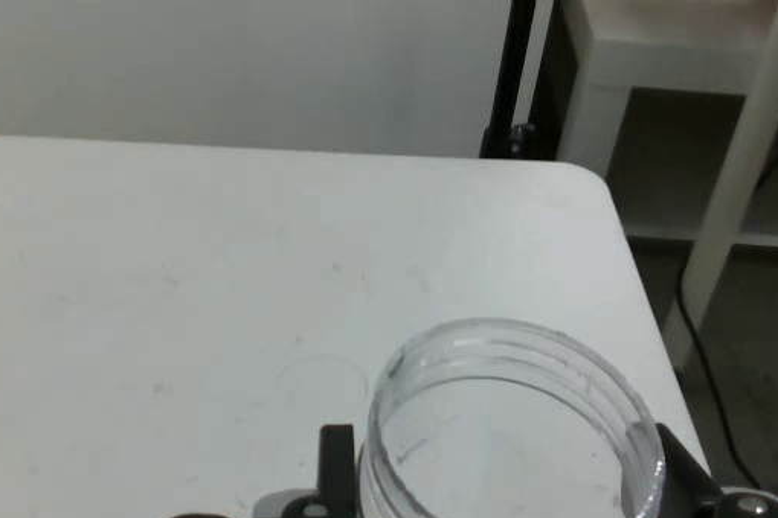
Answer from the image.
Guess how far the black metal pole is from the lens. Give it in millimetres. ~766 millimetres
